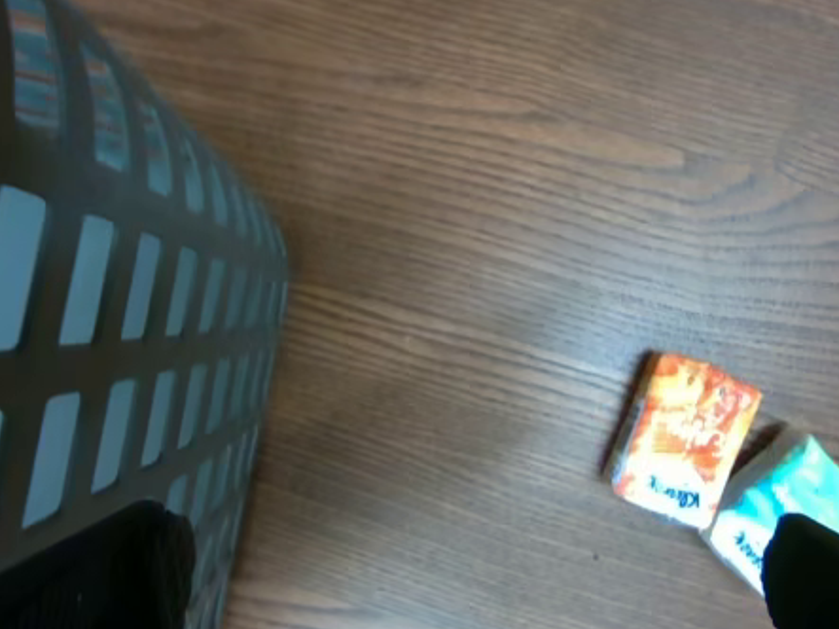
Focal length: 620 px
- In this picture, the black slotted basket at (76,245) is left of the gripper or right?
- Left
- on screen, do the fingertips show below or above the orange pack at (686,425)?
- Below
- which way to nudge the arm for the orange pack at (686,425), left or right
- Right
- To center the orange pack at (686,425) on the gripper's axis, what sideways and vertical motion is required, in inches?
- 4.2in to the right, 4.2in down
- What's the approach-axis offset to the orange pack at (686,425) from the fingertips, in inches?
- About 7.1in
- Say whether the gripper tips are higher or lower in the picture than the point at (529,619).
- Higher
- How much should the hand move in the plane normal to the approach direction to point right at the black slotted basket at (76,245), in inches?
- 3.0in to the left, 1.3in up
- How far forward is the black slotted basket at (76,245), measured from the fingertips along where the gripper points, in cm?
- About 4.2cm
